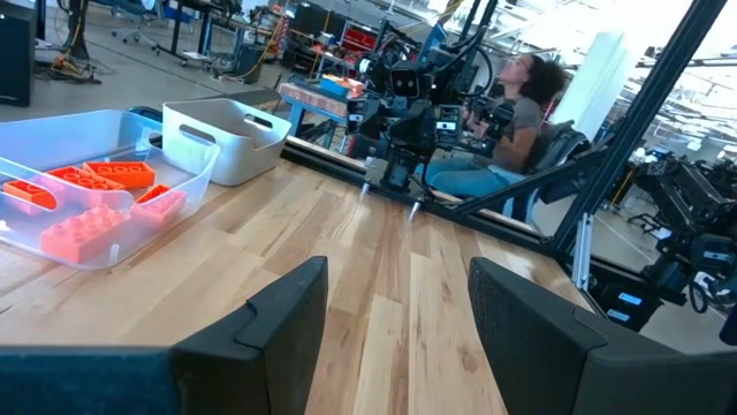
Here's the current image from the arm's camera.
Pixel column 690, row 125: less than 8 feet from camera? nope
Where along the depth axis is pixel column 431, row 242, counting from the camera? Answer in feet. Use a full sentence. Along the camera's viewing axis, pixel column 431, row 242 is 2.1 feet out.
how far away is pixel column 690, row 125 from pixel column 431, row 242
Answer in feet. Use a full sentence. Taking depth into account, pixel column 431, row 242 and pixel column 690, row 125 are 13.6 feet apart.
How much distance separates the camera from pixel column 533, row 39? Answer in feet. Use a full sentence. Along the camera's viewing axis, pixel column 533, row 39 is 12.9 feet out.
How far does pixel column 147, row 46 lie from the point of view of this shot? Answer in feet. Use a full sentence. Pixel column 147, row 46 appears at a camera distance of 16.3 feet.
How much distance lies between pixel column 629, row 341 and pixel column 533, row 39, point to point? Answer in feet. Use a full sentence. The direct distance between pixel column 629, row 341 and pixel column 533, row 39 works out to 15.1 feet.
